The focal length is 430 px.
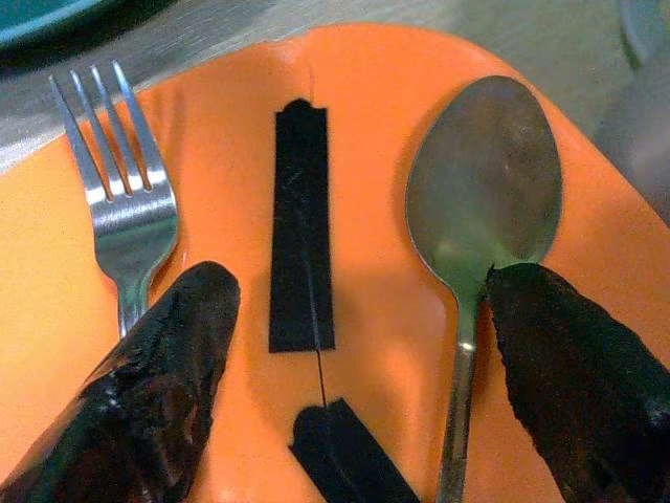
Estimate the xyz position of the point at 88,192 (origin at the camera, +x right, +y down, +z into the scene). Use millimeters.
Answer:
(-71, -16, 122)

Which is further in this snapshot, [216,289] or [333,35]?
[333,35]

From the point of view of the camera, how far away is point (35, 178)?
0.128 m

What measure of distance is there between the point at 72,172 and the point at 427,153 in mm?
107

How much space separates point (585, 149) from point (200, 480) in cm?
13.1

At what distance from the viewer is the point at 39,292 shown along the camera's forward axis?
11.7cm

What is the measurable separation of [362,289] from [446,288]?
0.072ft

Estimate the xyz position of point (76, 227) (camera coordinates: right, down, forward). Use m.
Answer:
(-0.076, -0.006, 0.124)

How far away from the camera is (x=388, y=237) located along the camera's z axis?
0.387 ft

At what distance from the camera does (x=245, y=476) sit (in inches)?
3.88

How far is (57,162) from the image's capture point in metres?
0.130

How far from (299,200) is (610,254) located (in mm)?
84

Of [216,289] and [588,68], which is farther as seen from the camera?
[588,68]

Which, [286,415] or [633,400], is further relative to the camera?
[286,415]

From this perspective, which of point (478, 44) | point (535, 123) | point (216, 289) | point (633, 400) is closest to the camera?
point (633, 400)

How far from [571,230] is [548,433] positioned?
5.7cm

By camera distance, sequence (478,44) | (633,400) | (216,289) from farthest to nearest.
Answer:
(478,44) → (216,289) → (633,400)

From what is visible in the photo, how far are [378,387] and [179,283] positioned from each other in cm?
5.4

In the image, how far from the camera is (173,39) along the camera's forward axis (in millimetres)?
158

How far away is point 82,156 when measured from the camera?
0.413 ft

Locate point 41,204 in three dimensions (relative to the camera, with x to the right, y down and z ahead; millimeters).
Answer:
(-87, -12, 125)

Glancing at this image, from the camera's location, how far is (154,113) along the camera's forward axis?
0.442 feet

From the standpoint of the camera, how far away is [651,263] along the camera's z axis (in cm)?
10.5
